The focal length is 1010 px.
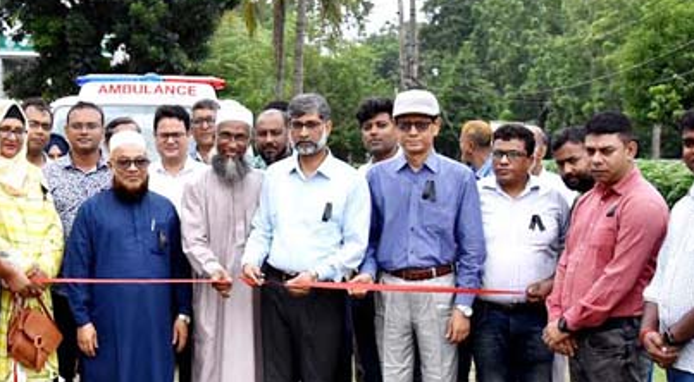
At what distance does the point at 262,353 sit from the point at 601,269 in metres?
1.95

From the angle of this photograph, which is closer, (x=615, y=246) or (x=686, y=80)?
(x=615, y=246)

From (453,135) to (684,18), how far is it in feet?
68.7

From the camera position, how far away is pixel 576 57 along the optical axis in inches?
1810

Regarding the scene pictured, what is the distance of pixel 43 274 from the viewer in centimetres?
528

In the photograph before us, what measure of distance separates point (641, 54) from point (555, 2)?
24.4 meters

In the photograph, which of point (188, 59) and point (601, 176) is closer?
point (601, 176)

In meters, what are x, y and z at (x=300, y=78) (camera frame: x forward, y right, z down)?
(20.92, -0.96, -2.32)

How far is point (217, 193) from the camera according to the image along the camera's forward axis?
5.70 m

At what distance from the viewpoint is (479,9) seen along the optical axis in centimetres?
5773

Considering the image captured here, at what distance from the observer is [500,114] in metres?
50.1

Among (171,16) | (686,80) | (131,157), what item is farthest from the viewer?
(686,80)

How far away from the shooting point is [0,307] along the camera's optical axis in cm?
525

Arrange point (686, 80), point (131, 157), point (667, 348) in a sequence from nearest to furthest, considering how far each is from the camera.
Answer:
1. point (667, 348)
2. point (131, 157)
3. point (686, 80)

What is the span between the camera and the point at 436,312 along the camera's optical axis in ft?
17.6

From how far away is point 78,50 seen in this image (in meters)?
18.8

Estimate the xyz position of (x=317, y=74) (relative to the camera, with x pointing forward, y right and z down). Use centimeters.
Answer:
(3617, -106, -413)

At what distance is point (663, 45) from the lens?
2907 centimetres

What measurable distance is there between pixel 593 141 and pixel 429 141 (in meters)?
0.92

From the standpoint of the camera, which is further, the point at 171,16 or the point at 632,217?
the point at 171,16

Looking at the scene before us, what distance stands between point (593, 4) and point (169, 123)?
1712 inches

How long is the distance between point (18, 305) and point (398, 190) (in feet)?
6.97

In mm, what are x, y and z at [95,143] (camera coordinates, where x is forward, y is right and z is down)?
(6009, -1513, -287)
